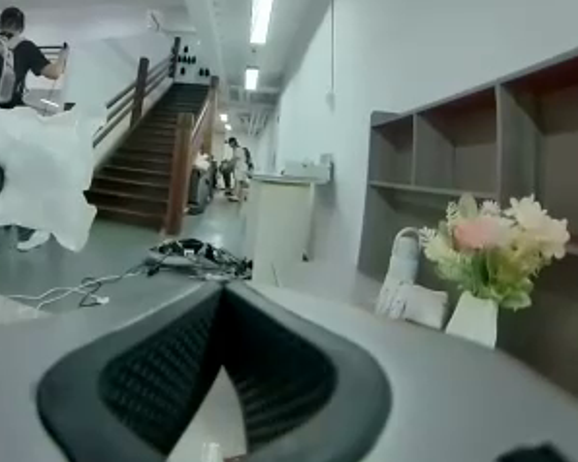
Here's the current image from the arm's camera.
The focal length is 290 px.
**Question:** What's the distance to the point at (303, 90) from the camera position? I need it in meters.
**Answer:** 2.800

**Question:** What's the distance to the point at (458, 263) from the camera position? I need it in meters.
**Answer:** 0.353

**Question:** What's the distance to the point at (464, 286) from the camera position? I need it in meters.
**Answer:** 0.374

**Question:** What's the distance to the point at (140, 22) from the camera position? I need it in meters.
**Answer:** 3.367

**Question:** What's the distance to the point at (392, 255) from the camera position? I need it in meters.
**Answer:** 0.914

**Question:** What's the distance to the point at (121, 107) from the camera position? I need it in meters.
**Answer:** 3.538

